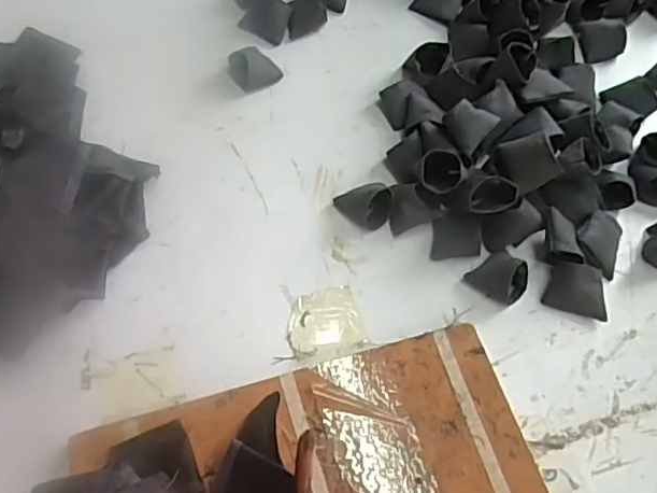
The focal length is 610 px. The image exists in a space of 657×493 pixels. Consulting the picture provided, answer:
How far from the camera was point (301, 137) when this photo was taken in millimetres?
512

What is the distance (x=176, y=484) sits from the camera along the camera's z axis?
35.6cm

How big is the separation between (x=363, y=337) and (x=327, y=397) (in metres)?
0.06

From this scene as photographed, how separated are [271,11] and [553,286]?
0.34m

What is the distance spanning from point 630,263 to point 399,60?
0.26 metres

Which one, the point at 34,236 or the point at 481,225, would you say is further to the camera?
the point at 481,225

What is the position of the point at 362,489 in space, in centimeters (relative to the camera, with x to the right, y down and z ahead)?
(2.1, 14.6, 37.1)

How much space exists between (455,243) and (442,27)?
0.760ft

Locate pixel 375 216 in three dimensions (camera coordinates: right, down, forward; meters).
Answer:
(0.036, -0.022, 0.468)

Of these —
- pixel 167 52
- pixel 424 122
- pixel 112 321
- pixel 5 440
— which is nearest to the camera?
pixel 5 440

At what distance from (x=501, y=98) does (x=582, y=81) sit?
0.10 meters

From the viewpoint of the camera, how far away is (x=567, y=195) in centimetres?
48.5

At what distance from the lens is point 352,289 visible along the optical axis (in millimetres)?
450

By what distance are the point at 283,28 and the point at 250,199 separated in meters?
0.18

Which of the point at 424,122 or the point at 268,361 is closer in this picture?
the point at 268,361

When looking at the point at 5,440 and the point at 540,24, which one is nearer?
the point at 5,440

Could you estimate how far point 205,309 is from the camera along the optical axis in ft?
1.43

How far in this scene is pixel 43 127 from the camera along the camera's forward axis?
0.40 m

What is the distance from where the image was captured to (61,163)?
15.68 inches

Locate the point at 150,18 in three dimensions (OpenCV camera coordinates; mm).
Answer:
(-165, -210, 563)

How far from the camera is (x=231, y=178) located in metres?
0.49

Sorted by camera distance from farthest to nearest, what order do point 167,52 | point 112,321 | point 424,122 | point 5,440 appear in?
point 167,52 → point 424,122 → point 112,321 → point 5,440

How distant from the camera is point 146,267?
44.3cm
